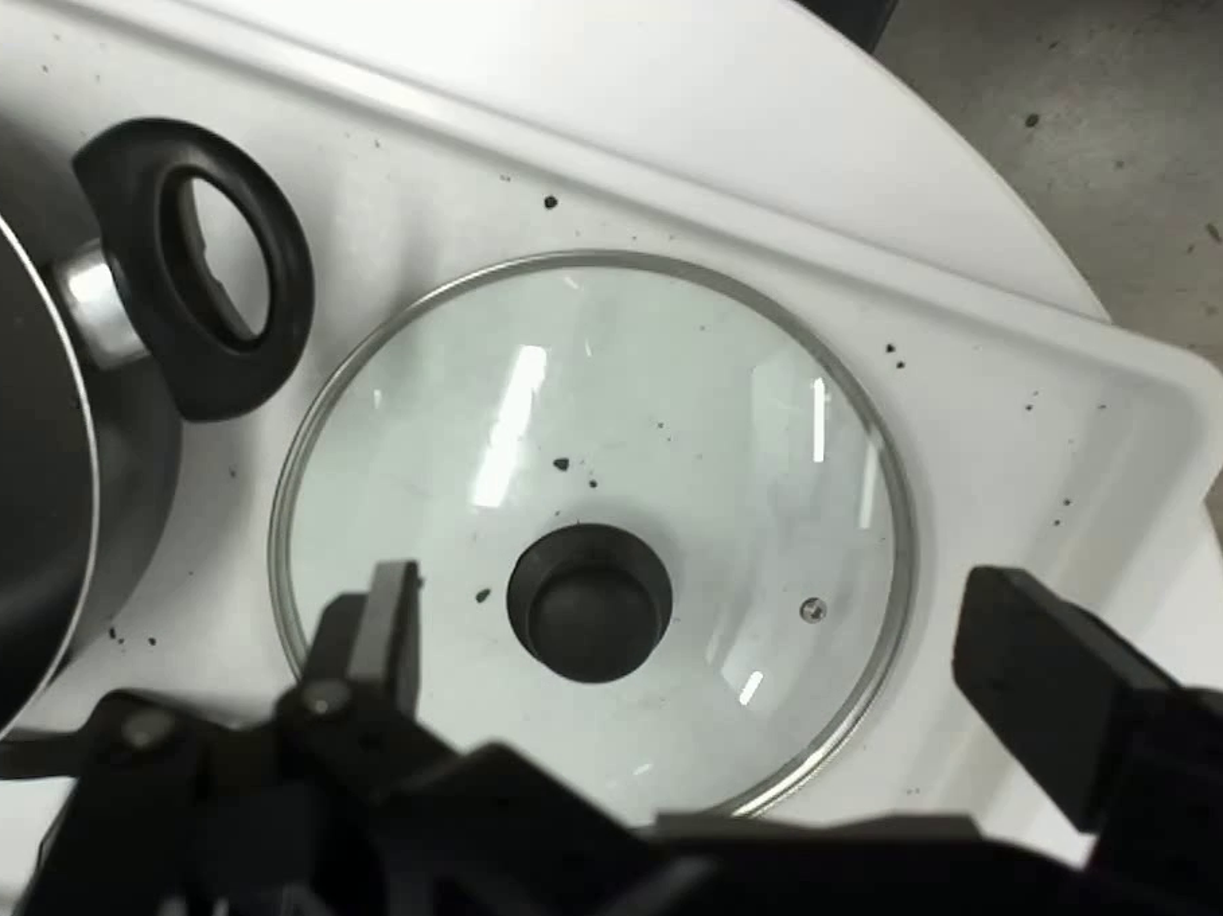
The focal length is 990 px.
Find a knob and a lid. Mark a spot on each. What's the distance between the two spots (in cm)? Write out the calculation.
Knob: pixel (588, 614), depth ≈ 34.7 cm
Lid: pixel (638, 449), depth ≈ 37.4 cm
Difference in the image plane ≈ 6.3 cm
Depth difference = 37.4 - 34.7 = 2.7 cm
Straight-line distance = sqrt(difference in the image plane^2 + depth difference^2) = sqrt(6.3^2 + 2.7^2) = 6.9 cm
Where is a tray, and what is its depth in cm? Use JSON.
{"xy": [1186, 389], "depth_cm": 33.2}
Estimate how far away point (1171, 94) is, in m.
1.088
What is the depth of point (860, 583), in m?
0.384
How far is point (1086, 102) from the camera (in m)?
1.099
